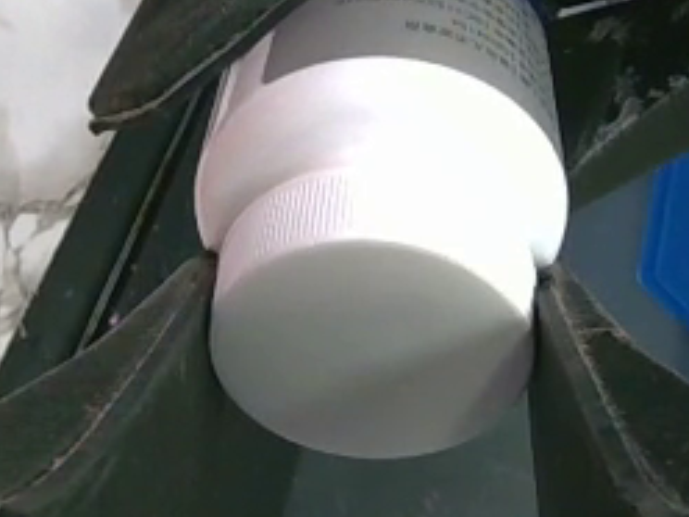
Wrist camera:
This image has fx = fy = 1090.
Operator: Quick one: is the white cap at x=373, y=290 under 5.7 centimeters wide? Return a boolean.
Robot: True
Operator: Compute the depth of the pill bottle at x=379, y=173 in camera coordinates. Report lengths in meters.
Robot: The pill bottle at x=379, y=173 sits about 0.124 meters away.
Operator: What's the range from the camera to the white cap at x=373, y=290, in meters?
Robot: Around 0.121 meters.
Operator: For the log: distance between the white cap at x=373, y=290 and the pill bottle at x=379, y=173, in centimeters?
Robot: I'd say 1.3 centimeters.
